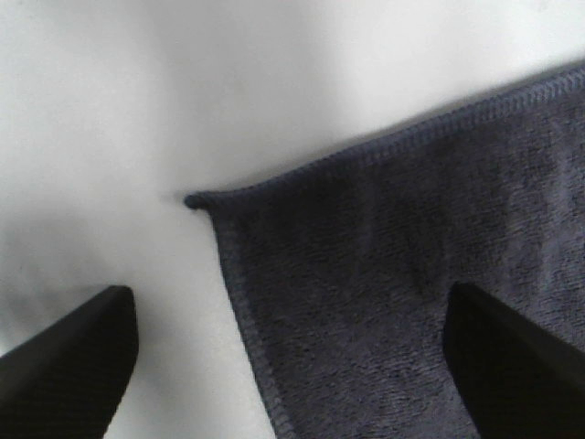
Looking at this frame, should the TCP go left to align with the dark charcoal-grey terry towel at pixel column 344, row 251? no
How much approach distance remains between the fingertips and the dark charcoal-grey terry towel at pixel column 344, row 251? Roughly 13 mm.
